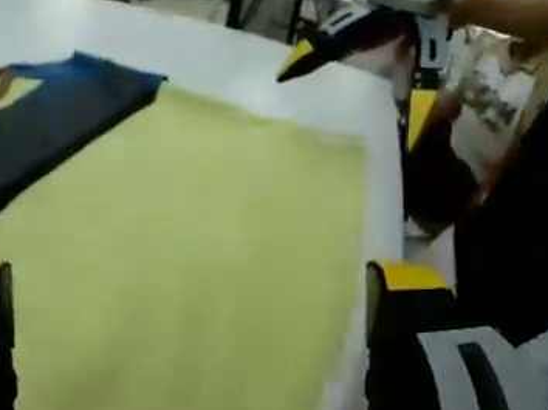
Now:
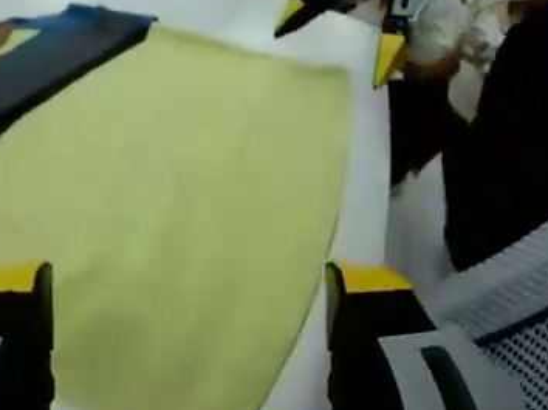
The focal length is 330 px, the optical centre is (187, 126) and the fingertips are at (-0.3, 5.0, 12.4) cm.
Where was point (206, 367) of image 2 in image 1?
out of view
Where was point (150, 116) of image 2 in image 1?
[161, 199]
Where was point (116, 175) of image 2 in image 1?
[127, 268]
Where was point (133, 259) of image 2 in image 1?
[145, 352]
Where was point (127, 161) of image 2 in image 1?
[138, 253]
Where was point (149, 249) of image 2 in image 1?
[161, 344]
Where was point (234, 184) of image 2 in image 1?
[248, 280]
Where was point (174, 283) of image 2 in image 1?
[187, 378]
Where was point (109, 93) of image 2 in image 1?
[116, 168]
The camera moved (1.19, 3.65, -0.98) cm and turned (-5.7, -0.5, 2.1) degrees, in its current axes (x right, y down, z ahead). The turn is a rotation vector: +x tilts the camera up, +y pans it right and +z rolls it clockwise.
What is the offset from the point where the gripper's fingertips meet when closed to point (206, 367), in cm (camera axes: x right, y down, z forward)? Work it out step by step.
In image 1: out of view, so can't triangulate
Depth ~ 11.5 cm
Right of the camera ~ 0.8 cm
Down from the camera ~ 10.5 cm
Offset = (right, down, depth) - fingertips = (0.8, 10.5, 11.5) - (-0.3, 5.0, 12.4) = (1.1, 5.5, -0.9) cm
Is that point where the fingertips would close? no
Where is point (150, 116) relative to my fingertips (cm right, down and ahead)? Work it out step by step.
In image 1: (161, 199)
Lens distortion: small
With the camera's turn undone = (161, 199) rotated by (5.7, 0.5, -2.1) degrees = (166, 166)
Parallax in y = 166 - 116 = 50 px
Pixels from centre = 166 - 126 = 40 px
Depth = (focal length * move down - pixels from centre * move ahead) / parallax = (330 * 3.65 - 40 * (-0.98)) / 50 = (1204.5 - (-39.2)) / 50 = 1243.7 / 50 = 24.9 cm
Right of the camera = (x - centre x) * depth / focal length = (150 - 187) * 24.9 / 330 = -2.8 cm
Down from the camera = (y - centre y) * depth / focal length = (116 - 126) * 24.9 / 330 = -0.8 cm
Offset = (right, down, depth) - fingertips = (-2.8, -0.8, 24.9) - (-0.3, 5.0, 12.4) = (-2.5, -5.8, 12.5) cm
Is that point where the fingertips would close? no
